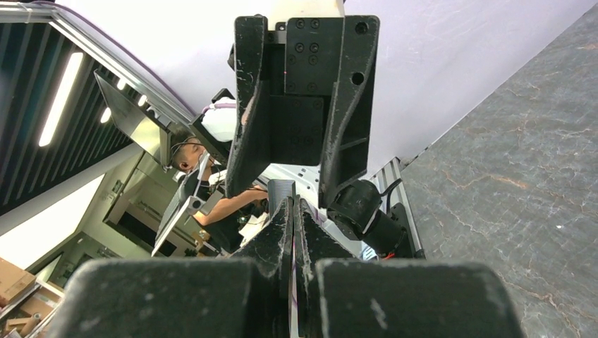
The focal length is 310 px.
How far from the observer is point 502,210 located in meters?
0.40

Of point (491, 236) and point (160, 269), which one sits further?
point (491, 236)

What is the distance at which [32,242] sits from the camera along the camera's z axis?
3577 mm

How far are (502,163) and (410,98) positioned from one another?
1.050 ft

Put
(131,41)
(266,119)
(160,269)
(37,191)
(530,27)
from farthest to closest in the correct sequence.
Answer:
(37,191)
(131,41)
(530,27)
(266,119)
(160,269)

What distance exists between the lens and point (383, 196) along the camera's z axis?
0.70 metres

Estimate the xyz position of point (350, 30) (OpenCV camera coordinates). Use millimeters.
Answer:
(32, -84, 182)

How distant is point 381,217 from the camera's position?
0.51 meters

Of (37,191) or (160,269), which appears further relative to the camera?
(37,191)

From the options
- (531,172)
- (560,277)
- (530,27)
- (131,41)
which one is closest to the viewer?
(560,277)

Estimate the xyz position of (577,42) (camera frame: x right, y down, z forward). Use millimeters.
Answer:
(460, -209, 497)

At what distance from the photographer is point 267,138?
8.56 inches

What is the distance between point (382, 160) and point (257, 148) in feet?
2.21

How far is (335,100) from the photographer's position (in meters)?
0.17

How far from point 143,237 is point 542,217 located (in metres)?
4.92

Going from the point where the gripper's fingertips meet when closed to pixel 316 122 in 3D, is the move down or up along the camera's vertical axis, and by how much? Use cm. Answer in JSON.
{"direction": "up", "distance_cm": 5.0}

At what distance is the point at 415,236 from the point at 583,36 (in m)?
0.43

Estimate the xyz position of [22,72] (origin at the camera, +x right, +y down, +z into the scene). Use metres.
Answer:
(-2.211, -0.784, 2.436)

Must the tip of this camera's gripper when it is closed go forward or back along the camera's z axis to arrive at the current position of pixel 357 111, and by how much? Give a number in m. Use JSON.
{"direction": "forward", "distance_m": 0.044}

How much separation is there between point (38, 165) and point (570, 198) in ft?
13.67

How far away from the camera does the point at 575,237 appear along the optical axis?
0.996 feet

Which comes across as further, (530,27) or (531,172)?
(530,27)

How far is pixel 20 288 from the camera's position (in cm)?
288.3

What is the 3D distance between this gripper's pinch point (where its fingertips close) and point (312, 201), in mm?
381

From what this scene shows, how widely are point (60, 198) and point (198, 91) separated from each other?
3.81 metres

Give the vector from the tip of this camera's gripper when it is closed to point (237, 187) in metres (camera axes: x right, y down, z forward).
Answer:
(-0.030, -0.008, 0.009)

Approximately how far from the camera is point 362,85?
176 mm
